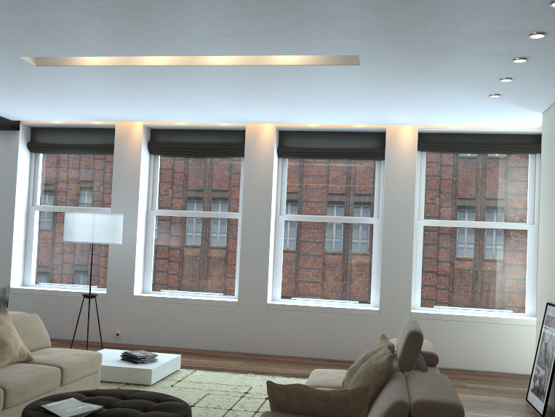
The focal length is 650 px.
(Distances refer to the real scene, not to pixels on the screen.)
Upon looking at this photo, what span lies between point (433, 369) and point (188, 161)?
5371mm

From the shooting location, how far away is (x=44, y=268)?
931 centimetres

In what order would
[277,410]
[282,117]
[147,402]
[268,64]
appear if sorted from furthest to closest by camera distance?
[282,117]
[268,64]
[147,402]
[277,410]

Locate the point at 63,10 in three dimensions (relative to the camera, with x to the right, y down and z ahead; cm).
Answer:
(-149, -138, 453)

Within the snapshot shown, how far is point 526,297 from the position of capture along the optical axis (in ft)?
26.8

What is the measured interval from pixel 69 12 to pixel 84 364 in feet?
9.53

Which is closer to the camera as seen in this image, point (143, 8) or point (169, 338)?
point (143, 8)

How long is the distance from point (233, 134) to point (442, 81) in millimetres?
3676

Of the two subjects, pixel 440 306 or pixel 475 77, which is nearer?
pixel 475 77

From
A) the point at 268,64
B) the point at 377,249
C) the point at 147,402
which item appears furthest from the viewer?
the point at 377,249

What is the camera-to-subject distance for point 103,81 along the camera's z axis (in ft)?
21.4

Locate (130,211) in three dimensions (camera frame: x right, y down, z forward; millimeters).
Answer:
(-2005, 41, 8797)

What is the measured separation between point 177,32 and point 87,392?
269 cm

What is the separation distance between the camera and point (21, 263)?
30.5 feet

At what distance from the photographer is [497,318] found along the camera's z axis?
7.91 meters

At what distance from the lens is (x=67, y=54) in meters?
5.60

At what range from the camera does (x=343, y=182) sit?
343 inches

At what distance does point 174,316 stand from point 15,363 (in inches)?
139

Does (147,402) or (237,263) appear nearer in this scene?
(147,402)

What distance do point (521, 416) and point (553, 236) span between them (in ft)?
5.85

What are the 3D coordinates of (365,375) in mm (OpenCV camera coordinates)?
(530, 1008, 3867)

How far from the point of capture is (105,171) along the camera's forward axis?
9293 mm

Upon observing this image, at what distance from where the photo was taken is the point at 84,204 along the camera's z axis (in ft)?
30.6
